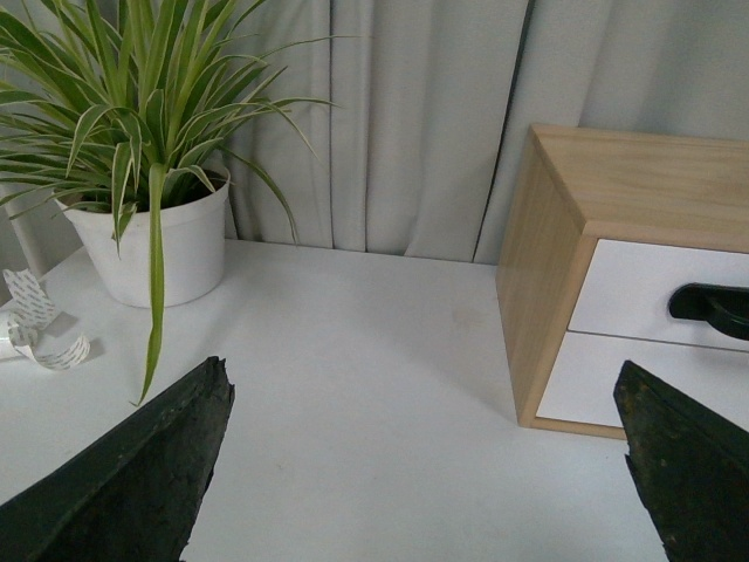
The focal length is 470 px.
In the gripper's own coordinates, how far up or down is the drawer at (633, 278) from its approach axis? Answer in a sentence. For the arm to point straight at the drawer at (633, 278), its up/down shift in gripper coordinates is 3.5 inches down.
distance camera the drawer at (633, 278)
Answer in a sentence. Along the camera's viewing axis, the drawer at (633, 278) is 12.9 inches out.
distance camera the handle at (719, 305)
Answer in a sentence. Along the camera's viewing axis, the handle at (719, 305) is 12.4 inches out.
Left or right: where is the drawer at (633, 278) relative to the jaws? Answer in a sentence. Compared with the jaws, the drawer at (633, 278) is off to the right.
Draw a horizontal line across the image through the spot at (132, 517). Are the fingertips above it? Yes.
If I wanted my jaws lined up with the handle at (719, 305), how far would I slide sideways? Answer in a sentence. The lateral move that lines the hand up with the handle at (719, 305) is 8.9 inches right.
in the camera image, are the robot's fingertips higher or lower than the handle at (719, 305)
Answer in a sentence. In the camera image, the robot's fingertips appear lower than the handle at (719, 305).
